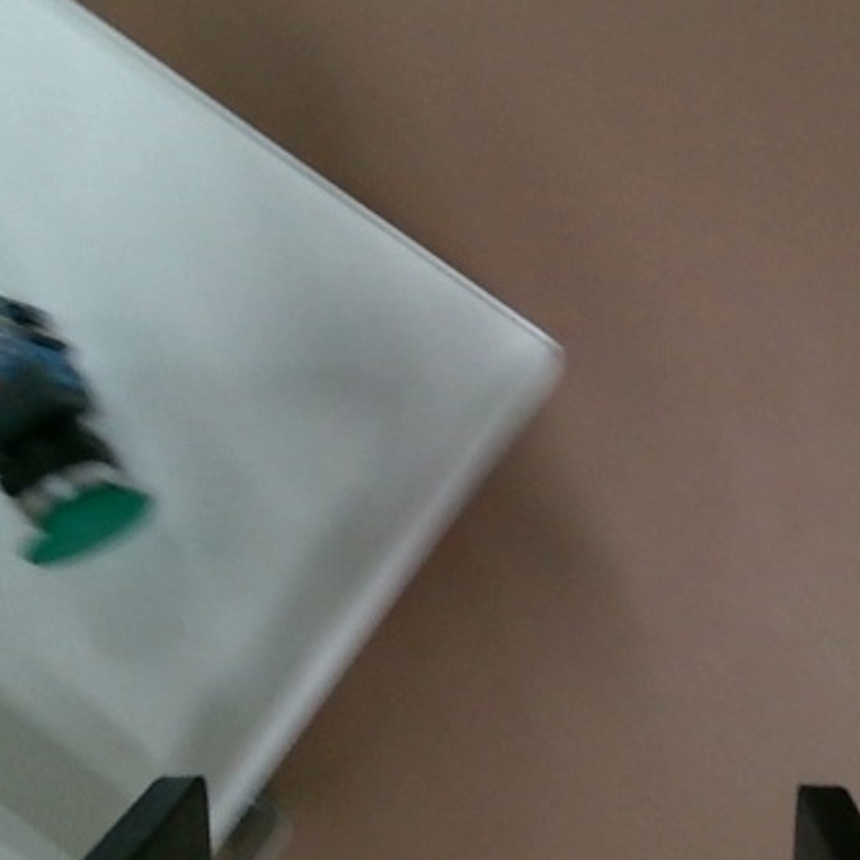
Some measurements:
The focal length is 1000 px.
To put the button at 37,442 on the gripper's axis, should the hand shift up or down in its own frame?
up
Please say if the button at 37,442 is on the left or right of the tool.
left
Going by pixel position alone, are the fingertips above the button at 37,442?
no
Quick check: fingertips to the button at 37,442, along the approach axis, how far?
142 mm
